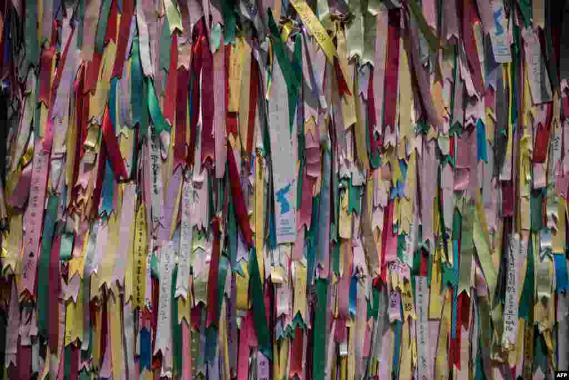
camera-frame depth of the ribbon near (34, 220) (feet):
7
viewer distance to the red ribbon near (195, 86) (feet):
7
